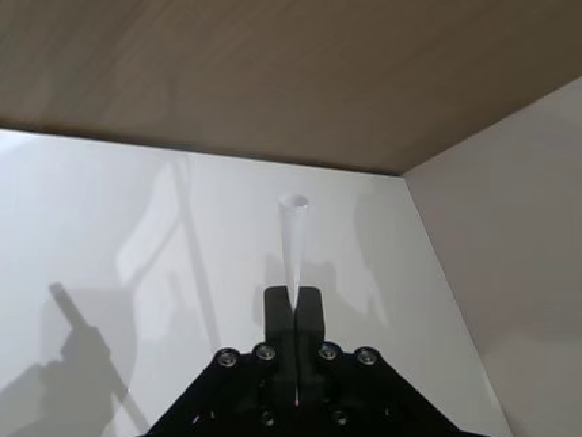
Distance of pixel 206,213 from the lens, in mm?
Looks like 429 mm.
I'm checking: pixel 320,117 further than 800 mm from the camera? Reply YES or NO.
NO.
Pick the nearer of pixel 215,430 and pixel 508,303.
That's pixel 215,430.
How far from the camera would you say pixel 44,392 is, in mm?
Close to 280 mm.
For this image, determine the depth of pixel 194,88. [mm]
Close to 360 mm.
